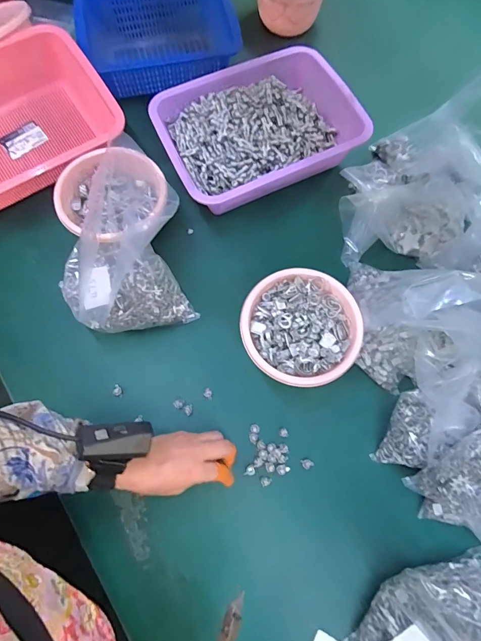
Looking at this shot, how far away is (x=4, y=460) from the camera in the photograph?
0.33 m

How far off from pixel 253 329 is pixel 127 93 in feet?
1.63

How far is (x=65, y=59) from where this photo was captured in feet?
1.96

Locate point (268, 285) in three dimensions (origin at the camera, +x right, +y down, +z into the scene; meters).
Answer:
(0.036, -0.046, 0.477)

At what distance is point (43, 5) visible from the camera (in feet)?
2.41

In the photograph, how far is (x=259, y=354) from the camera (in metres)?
0.46

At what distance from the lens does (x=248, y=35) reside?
0.75 metres

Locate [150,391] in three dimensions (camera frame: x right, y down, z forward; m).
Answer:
(-0.134, 0.106, 0.551)

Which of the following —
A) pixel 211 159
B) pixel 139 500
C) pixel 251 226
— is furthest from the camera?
pixel 251 226

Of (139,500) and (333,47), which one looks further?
(333,47)

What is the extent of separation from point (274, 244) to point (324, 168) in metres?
0.14

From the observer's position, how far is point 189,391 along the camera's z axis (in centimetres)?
53.9

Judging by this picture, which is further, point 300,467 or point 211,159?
point 211,159

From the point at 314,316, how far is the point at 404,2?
2.639 ft

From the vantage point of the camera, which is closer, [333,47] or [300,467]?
[300,467]

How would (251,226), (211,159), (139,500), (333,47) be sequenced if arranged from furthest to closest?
(333,47), (251,226), (211,159), (139,500)

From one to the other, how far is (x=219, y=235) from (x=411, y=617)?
0.56 m

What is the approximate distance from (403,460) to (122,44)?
85.2 centimetres

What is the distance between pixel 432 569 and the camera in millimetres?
437

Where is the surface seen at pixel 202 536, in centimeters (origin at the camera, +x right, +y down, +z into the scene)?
(-4.7, 27.2, 46.0)

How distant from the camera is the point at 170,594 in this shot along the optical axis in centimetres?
43.6

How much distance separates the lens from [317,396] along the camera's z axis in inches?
20.02

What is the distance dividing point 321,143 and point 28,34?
475mm
